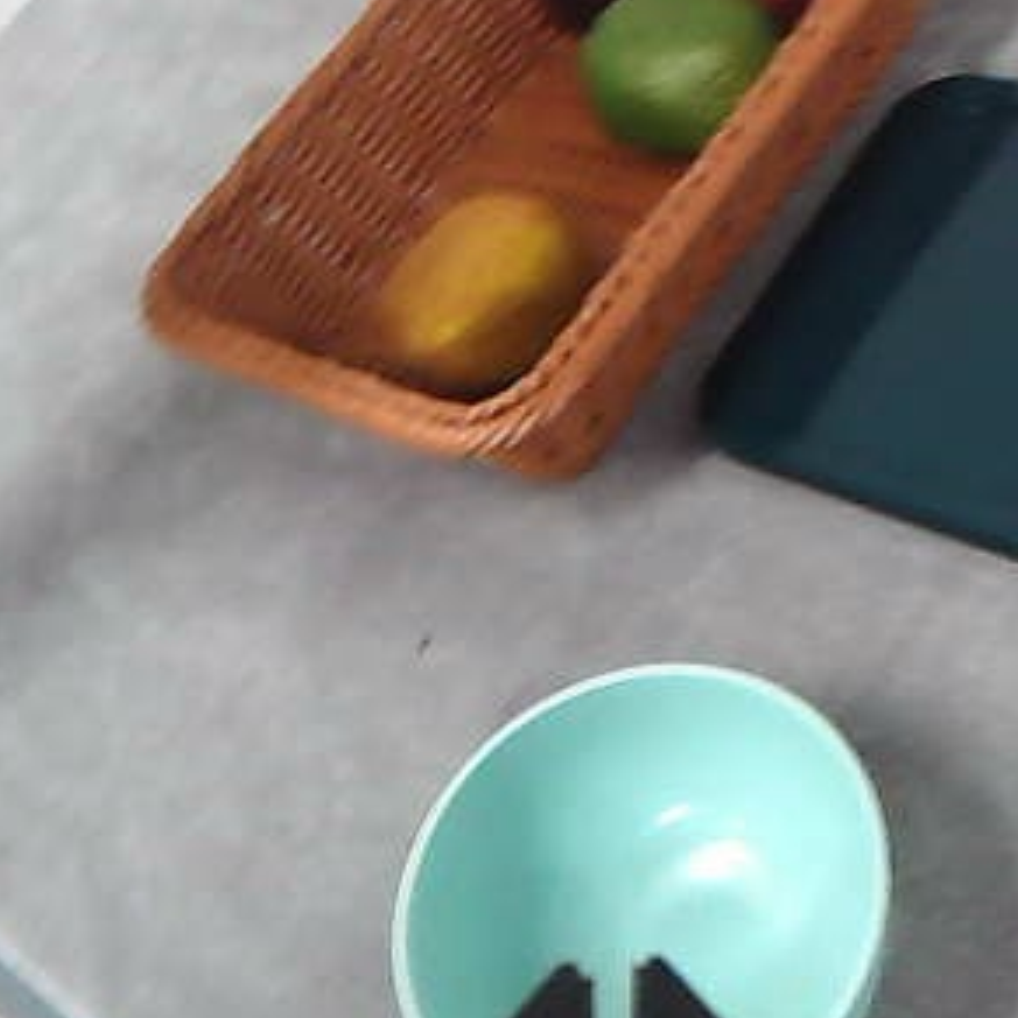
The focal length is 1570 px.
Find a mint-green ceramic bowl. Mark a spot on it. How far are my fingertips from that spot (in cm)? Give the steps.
Where the fingertips would meet: at (617, 1015), depth ≈ 12.3 cm
Mint-green ceramic bowl: at (673, 813), depth ≈ 40.9 cm
Ahead = object depth - fingertip depth = 40.9 - 12.3 = 28.6 cm
Right of the fingertips ≈ 1.7 cm
Down from the fingertips ≈ 1.6 cm
Distance = sqrt(ahead^2 + right^2 + down^2) = sqrt(28.6^2 + 1.7^2 + 1.6^2) = 28.7 cm
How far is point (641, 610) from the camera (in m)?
0.47
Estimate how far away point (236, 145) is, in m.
0.68
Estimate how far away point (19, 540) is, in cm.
59.6
